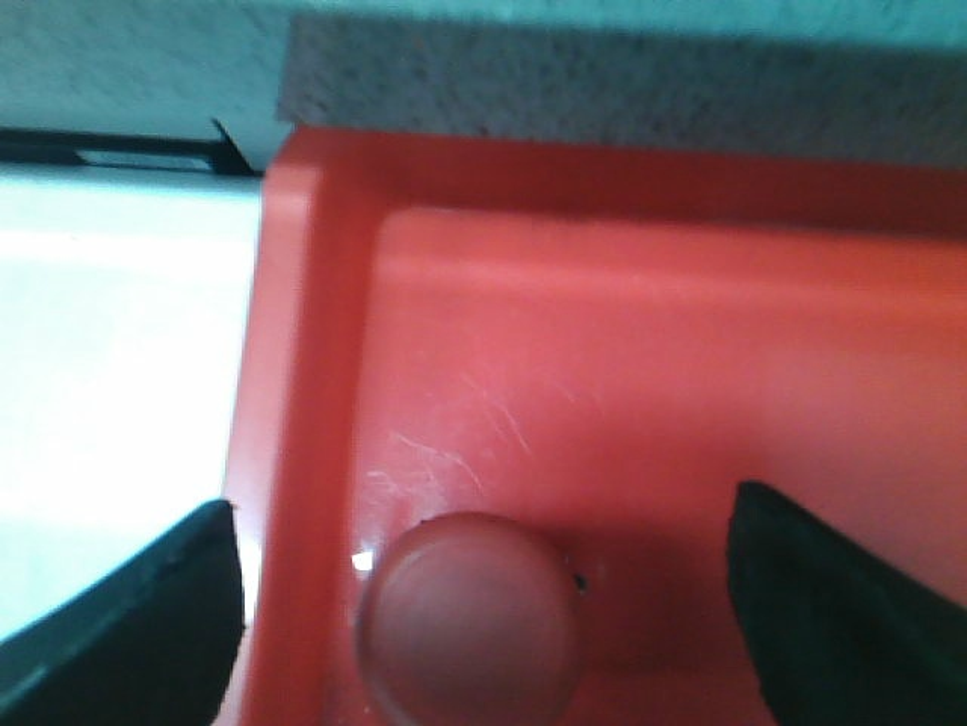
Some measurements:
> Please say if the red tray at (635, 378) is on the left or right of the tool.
right
